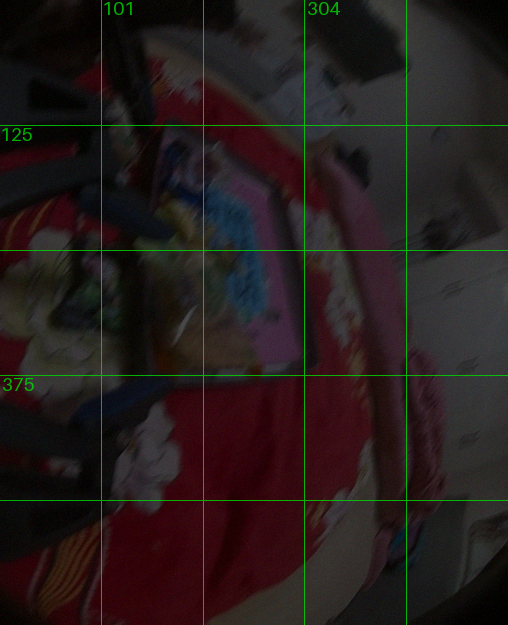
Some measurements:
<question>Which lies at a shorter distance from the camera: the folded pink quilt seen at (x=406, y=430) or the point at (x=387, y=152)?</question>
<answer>folded pink quilt seen at (x=406, y=430)</answer>
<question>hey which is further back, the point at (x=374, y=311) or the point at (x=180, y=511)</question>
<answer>point at (x=374, y=311)</answer>
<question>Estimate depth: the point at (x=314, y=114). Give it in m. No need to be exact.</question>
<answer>1.15</answer>
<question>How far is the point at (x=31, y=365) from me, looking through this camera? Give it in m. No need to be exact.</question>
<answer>0.10</answer>
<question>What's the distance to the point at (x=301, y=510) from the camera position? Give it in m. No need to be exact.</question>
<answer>0.22</answer>
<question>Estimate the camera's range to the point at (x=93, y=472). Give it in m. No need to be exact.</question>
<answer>0.06</answer>
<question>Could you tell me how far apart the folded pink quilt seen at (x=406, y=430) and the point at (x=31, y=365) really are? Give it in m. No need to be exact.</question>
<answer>0.81</answer>
